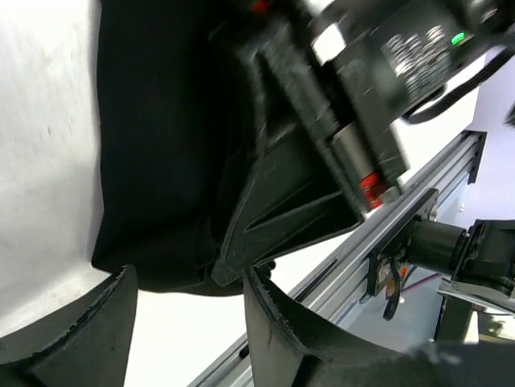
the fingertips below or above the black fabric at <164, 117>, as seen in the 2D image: Below.
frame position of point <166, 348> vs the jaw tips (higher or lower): Lower.
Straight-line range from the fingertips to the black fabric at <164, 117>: 7.4 cm.
